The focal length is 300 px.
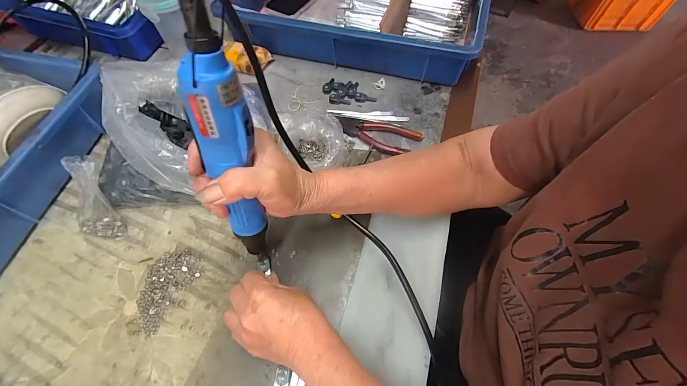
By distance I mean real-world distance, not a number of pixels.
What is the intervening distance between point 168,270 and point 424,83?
0.448 m

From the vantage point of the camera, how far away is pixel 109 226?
0.372m

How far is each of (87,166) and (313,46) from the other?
35.0 cm

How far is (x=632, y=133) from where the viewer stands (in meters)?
0.184

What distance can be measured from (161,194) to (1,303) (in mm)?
199

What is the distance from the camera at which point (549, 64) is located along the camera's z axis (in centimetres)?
129.9

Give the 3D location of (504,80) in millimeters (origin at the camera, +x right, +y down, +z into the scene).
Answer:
(683, -477, 1292)

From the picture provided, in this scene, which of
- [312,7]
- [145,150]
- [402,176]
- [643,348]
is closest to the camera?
[643,348]

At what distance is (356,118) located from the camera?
1.516 feet

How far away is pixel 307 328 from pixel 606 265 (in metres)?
0.225

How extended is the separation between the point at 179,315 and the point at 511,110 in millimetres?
1302

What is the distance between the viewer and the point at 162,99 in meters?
0.414

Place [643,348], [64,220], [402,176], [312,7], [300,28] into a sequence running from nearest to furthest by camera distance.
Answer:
[643,348], [402,176], [64,220], [300,28], [312,7]

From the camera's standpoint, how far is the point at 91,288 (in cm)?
35.0

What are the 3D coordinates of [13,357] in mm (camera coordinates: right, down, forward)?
(-340, 170, 314)

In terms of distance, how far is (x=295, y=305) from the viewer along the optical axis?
27.6 cm

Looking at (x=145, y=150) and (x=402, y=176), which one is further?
(x=145, y=150)

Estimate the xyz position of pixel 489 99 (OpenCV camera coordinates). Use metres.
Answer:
(0.603, -0.385, 1.253)

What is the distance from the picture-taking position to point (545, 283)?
240mm

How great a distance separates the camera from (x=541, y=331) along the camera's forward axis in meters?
0.228

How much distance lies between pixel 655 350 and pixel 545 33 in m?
1.699

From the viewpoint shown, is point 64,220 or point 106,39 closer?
point 64,220

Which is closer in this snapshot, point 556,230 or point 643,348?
point 643,348
